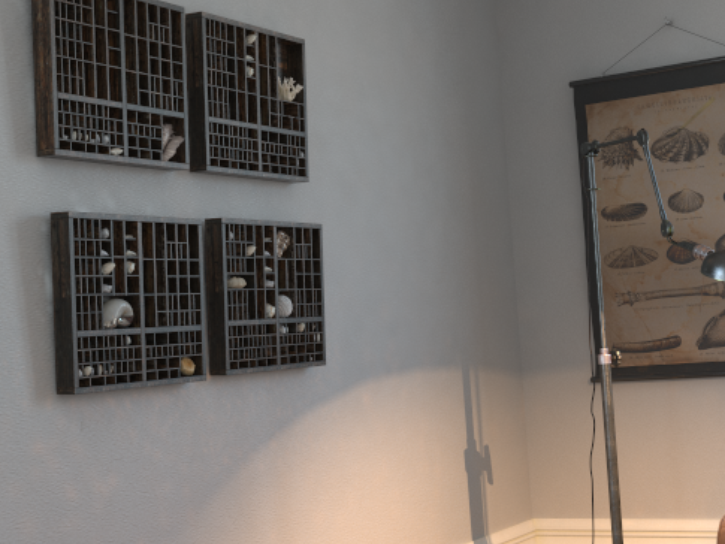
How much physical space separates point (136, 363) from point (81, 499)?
0.35 meters

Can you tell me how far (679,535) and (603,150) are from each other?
1.45 metres

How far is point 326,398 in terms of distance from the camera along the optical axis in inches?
157

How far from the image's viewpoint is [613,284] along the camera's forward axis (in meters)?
4.88

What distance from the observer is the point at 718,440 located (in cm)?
471

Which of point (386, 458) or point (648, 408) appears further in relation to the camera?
point (648, 408)

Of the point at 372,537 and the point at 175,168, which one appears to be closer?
the point at 175,168

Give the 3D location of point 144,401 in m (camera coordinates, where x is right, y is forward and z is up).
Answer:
(-0.54, 3.30, -0.32)

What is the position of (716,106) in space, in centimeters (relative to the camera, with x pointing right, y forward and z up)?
(126, 468, 59)

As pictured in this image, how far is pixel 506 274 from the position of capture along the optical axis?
5.08 meters

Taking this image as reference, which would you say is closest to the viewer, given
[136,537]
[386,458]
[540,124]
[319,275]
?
[136,537]

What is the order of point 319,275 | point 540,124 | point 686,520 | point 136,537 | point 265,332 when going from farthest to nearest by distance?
point 540,124
point 686,520
point 319,275
point 265,332
point 136,537

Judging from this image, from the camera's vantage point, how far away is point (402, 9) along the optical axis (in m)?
4.57

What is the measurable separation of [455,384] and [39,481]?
6.47 ft

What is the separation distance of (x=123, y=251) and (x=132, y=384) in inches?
12.5

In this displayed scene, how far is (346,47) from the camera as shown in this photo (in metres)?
4.24

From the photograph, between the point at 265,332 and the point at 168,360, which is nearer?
the point at 168,360

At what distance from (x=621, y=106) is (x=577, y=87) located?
19 centimetres

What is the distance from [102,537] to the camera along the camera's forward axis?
314 centimetres

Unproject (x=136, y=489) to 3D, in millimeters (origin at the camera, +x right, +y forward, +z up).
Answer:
(-549, 3253, -531)

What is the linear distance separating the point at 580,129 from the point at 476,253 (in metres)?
0.62

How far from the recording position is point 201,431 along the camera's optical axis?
11.4 ft

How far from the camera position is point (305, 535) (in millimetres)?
3825
